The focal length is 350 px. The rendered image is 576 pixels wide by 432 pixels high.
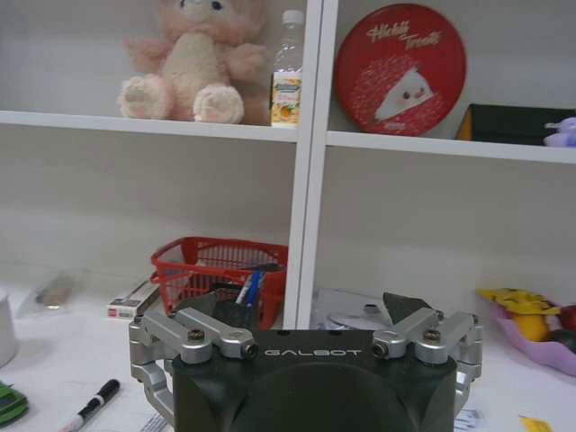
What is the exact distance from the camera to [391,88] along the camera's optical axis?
1.942 ft

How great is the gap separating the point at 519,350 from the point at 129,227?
806 millimetres

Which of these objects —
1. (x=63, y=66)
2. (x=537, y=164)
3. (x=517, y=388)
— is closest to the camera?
(x=517, y=388)

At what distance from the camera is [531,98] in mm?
635

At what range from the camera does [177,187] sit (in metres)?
0.753

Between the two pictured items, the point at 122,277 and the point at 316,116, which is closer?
the point at 316,116

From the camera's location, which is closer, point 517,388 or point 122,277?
point 517,388

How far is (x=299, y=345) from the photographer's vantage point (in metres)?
0.129

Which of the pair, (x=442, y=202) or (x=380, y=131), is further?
(x=442, y=202)

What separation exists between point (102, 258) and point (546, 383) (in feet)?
2.874

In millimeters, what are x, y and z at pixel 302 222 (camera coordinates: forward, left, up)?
(490, -26, -6)

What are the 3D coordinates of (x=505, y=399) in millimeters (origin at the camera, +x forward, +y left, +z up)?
(483, -306, -250)

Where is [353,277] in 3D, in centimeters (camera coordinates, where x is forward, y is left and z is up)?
(74.9, -14.7, -12.6)

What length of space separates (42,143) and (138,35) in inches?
12.72

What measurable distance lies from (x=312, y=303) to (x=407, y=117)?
1.259ft

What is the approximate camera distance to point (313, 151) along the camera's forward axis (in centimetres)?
46.9

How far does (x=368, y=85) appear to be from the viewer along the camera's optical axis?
1.955ft

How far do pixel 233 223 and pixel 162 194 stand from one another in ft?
0.549

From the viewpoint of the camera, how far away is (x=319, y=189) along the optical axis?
1.570 feet

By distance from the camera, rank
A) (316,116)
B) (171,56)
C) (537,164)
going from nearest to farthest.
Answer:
(316,116)
(171,56)
(537,164)

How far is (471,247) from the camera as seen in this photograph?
0.705 m

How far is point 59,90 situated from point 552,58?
959mm

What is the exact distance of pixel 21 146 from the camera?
0.782m
